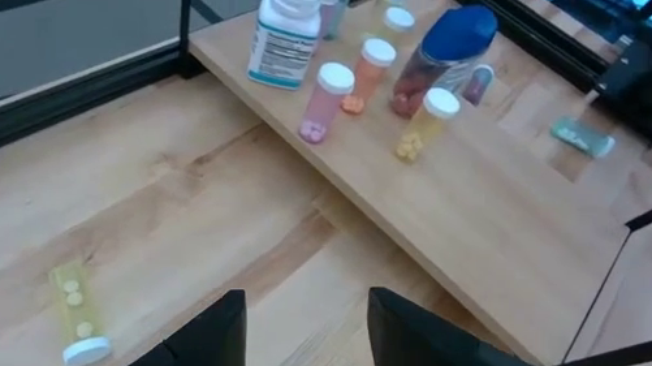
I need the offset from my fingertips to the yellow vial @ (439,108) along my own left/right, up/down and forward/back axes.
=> Travel 11.5 centimetres to the right, 3.7 centimetres up and 22.7 centimetres forward.
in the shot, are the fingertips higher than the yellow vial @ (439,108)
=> No.
